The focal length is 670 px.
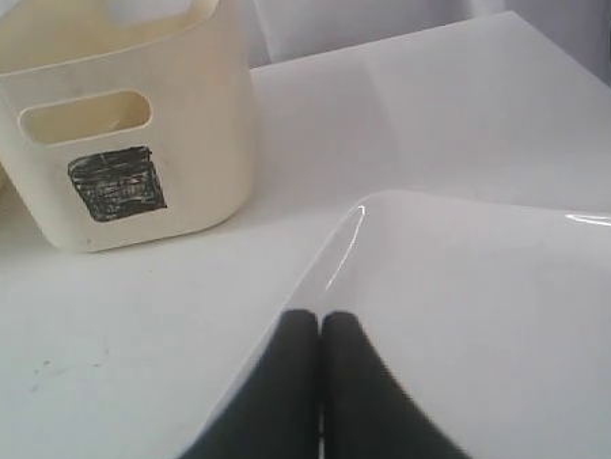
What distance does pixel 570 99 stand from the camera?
0.561 m

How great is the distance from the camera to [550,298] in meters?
0.375

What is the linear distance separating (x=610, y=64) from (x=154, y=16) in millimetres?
546

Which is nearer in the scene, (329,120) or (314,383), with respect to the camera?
(314,383)

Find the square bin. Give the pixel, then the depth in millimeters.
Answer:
(112,105), 515 millimeters

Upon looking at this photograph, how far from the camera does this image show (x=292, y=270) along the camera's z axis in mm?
437

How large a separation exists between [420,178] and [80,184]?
0.794 feet

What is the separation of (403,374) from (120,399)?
153 millimetres

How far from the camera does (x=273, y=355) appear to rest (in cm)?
9.9

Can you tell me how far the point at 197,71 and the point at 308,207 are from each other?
13.5 centimetres

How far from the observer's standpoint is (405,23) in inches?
29.41

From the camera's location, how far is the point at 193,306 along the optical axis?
0.426 metres

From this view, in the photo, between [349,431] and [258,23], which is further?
[258,23]

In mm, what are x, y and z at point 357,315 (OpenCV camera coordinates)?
(30, 49, 391)

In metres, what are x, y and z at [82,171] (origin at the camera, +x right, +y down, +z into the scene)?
(-0.148, -0.039, 0.446)

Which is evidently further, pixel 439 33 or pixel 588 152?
pixel 439 33

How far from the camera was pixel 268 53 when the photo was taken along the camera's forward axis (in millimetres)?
763

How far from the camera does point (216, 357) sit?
1.266 feet
